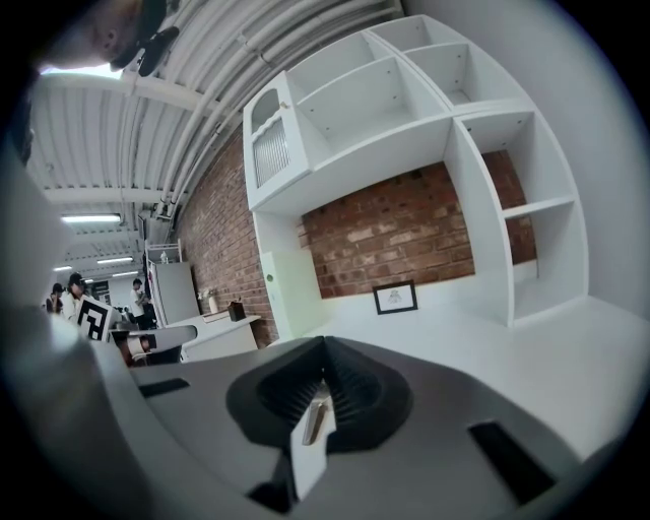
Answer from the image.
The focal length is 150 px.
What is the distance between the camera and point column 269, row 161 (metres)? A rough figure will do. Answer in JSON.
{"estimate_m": 0.49}
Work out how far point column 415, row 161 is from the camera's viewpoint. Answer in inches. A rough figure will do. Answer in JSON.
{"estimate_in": 17}
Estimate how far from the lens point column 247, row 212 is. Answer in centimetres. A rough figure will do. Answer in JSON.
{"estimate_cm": 107}
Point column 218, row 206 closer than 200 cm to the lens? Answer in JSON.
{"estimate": true}
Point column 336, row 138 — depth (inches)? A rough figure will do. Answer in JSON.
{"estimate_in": 23}
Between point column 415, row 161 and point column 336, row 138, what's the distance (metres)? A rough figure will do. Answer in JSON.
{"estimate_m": 0.38}
